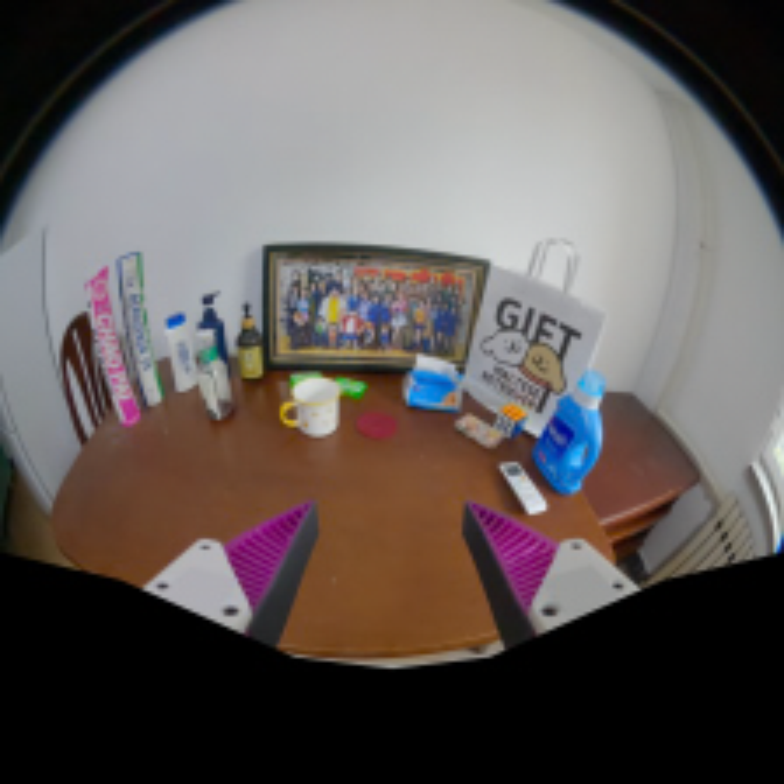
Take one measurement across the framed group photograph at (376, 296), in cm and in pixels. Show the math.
True span ≈ 32.9 cm
Endpoints: (376, 246), (376, 369)
Span in pixels = 369 − 246 = 123 px
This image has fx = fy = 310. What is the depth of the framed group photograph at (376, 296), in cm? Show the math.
Depth = focal length × true span ÷ span in pixels = 310 × 32.9 ÷ 123 = 82.9 cm
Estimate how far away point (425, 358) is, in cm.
69.9
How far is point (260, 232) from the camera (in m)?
0.695
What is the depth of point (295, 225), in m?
0.704
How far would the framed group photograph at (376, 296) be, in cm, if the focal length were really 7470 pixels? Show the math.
Depth = focal length × true span ÷ span in pixels = 7470 × 32.9 ÷ 123 = 1998.1 cm
